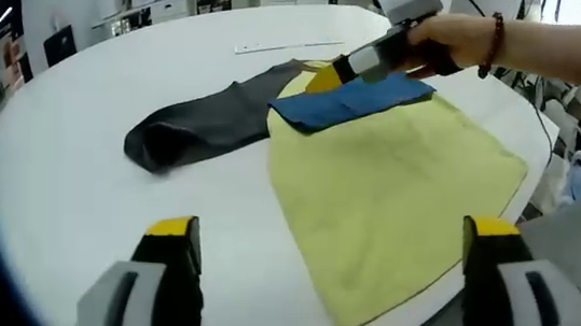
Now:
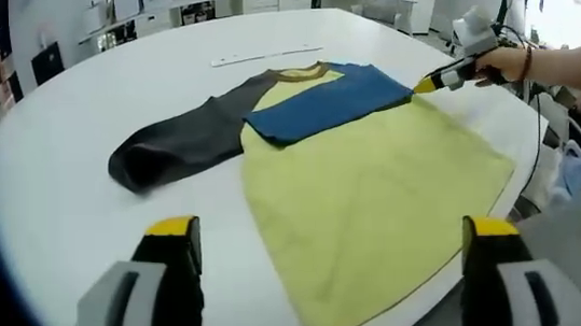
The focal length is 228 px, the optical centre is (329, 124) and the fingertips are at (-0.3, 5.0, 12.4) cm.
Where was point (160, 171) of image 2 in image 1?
[181, 151]
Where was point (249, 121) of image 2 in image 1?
[275, 106]
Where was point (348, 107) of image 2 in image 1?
[373, 99]
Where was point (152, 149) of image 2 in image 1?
[174, 127]
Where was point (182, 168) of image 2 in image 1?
[205, 149]
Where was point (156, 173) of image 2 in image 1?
[177, 153]
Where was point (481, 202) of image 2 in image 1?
[495, 201]
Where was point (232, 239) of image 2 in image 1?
[256, 223]
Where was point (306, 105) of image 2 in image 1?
[331, 95]
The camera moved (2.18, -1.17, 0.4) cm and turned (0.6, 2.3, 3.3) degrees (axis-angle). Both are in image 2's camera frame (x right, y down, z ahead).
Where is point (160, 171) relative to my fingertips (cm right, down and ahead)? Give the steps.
Same point in image 1: (181, 151)
Lens distortion: too large to triangulate
Depth ≈ 21.6 cm
Right of the camera ≈ -20.5 cm
Down from the camera ≈ 5.7 cm
From the fingertips = (right, down, depth) - fingertips = (-20.5, 5.7, 21.6) - (-0.3, 5.0, 12.4) = (-20.2, 0.7, 9.2) cm
Would closing now pinch that exact spot? no
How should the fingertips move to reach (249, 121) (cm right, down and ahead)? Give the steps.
Same point in image 1: (275, 106)
Lens distortion: too large to triangulate
Depth ≈ 31.4 cm
Right of the camera ≈ -11.6 cm
Down from the camera ≈ -0.5 cm
From the fingertips = (right, down, depth) - fingertips = (-11.6, -0.5, 31.4) - (-0.3, 5.0, 12.4) = (-11.3, -5.5, 19.0) cm
Would closing now pinch that exact spot? no
